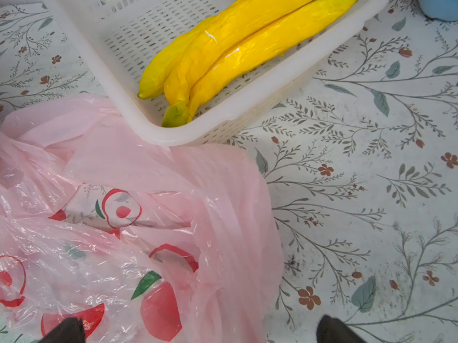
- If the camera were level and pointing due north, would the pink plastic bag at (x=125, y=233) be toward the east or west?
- west
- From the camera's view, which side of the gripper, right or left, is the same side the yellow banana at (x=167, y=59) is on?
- left
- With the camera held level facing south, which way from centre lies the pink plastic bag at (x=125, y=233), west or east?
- east
